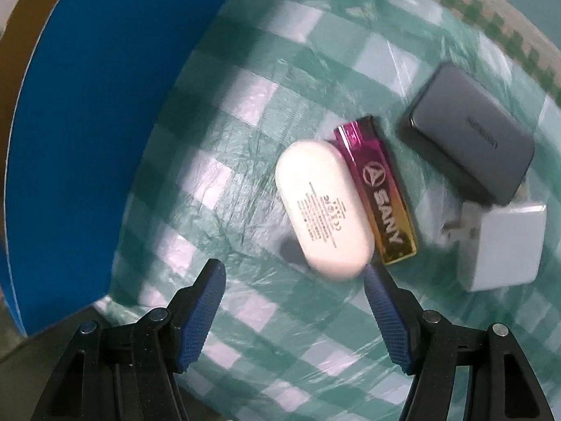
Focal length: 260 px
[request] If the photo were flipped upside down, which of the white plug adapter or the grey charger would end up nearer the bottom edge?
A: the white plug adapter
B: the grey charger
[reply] B: the grey charger
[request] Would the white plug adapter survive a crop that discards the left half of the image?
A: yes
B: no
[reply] A: yes
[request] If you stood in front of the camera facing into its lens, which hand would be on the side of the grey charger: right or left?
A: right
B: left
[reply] B: left
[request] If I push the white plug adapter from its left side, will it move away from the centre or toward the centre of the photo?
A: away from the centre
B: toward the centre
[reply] A: away from the centre
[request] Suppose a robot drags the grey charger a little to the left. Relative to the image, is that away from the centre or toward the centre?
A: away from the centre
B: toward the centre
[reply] B: toward the centre
